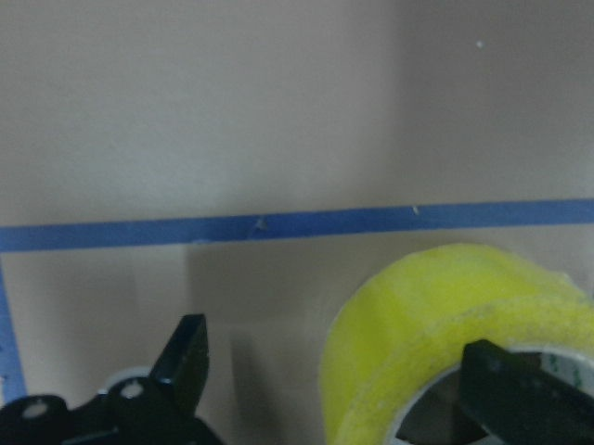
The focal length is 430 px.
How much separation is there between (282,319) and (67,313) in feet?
0.27

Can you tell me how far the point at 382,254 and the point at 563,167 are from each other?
75 mm

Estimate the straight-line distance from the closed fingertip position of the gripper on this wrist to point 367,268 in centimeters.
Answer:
2.5

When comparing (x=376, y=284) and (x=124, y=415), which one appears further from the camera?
(x=376, y=284)

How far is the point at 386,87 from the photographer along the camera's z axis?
151 millimetres

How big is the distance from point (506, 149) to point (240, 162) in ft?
0.32

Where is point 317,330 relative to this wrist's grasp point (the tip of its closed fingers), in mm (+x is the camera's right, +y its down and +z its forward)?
(-6, 5, 15)

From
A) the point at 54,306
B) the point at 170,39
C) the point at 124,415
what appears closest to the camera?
the point at 124,415

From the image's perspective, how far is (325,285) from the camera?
6.66 inches

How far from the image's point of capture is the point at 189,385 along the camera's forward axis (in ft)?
0.40

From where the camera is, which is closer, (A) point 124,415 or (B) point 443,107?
(A) point 124,415

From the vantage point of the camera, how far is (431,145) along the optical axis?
157 millimetres

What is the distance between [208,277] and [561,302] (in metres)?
0.12

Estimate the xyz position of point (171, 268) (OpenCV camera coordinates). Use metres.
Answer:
(-0.051, 0.018, 0.164)

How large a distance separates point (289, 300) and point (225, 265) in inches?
1.11

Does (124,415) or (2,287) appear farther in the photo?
(2,287)

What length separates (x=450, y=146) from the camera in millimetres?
158

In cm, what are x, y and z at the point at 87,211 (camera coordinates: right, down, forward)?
(-7.9, -0.3, 15.7)

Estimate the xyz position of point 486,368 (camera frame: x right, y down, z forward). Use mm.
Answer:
(52, 42, 124)

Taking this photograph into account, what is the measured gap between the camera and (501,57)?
151 millimetres

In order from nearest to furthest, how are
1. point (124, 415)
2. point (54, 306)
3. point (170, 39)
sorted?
point (124, 415)
point (170, 39)
point (54, 306)

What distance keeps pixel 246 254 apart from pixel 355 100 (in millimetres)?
69

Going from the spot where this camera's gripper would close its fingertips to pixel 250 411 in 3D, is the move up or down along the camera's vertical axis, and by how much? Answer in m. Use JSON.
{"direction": "down", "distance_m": 0.041}

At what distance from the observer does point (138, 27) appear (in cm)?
14.3

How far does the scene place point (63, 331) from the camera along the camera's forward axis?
0.17 meters

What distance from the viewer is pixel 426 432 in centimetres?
17.9

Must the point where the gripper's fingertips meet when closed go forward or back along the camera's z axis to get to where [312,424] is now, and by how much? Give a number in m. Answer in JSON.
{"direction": "forward", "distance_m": 0.026}
